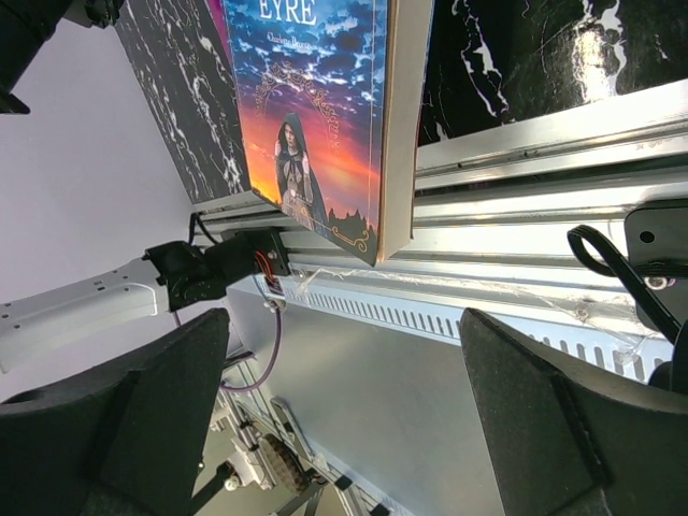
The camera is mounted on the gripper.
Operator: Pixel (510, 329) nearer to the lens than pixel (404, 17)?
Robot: yes
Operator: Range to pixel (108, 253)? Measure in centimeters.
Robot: 78.8
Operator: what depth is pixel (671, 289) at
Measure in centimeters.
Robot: 20.9
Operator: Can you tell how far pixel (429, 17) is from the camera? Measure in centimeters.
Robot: 21.0
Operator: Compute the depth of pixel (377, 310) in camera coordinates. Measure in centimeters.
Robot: 44.1
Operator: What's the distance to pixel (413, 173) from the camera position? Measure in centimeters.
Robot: 25.7
